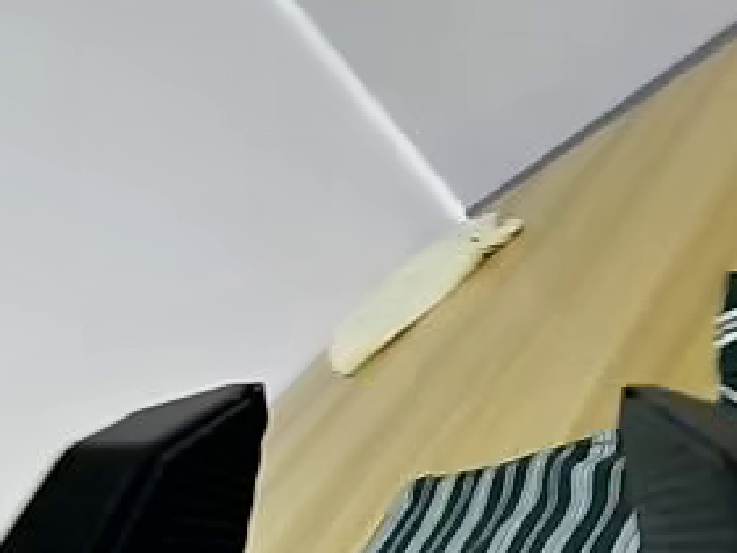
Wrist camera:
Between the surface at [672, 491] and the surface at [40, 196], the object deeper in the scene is the surface at [40, 196].
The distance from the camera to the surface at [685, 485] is 7.8 cm.
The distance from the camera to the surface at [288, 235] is 86.4 cm.
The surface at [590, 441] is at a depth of 35.1 cm.
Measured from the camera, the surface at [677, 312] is 39.1 cm away.
